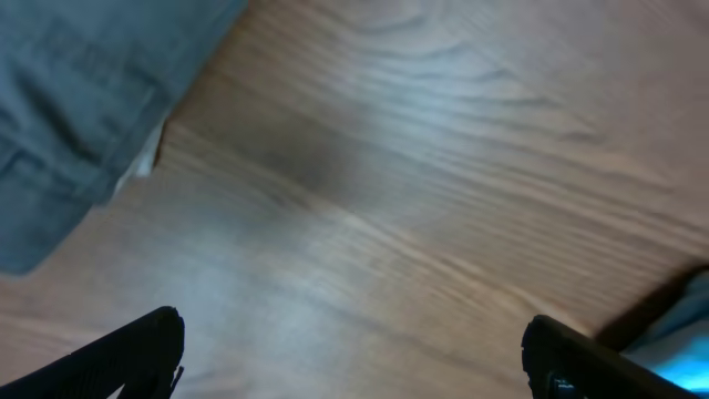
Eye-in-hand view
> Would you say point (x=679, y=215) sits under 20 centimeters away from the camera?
No
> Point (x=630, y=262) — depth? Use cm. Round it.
27
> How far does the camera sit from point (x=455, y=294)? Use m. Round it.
0.27
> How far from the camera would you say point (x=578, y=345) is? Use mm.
74
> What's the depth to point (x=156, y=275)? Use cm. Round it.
24
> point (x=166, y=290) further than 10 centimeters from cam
Yes
